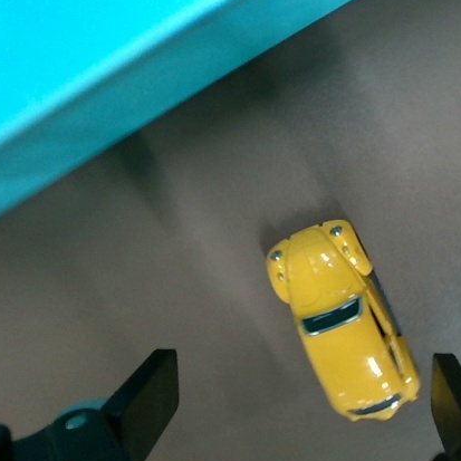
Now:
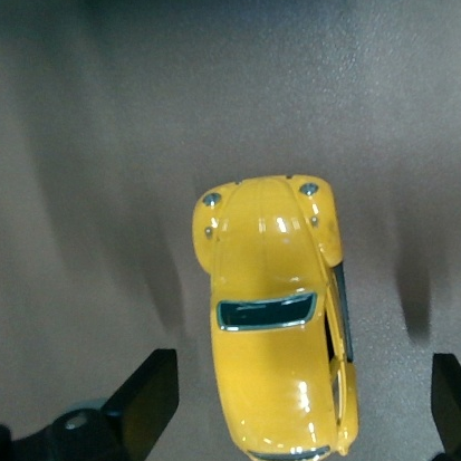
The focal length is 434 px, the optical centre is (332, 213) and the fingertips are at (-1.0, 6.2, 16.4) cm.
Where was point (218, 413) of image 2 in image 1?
[320, 392]
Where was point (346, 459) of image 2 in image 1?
[418, 403]
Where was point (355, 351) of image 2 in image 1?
[402, 326]
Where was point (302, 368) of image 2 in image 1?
[366, 347]
